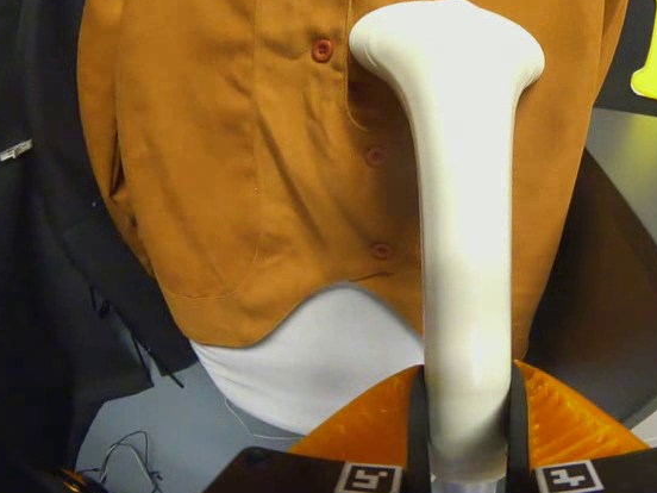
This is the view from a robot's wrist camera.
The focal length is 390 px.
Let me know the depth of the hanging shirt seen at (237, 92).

250 mm.

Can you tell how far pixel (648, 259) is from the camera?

133 mm.

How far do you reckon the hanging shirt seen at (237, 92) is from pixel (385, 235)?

158 mm.

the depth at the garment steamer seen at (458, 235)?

122 mm.

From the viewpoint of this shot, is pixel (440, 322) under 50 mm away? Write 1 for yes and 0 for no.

0

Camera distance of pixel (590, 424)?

80 mm.

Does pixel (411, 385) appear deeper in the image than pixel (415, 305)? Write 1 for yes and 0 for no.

0

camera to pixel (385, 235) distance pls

278 mm.

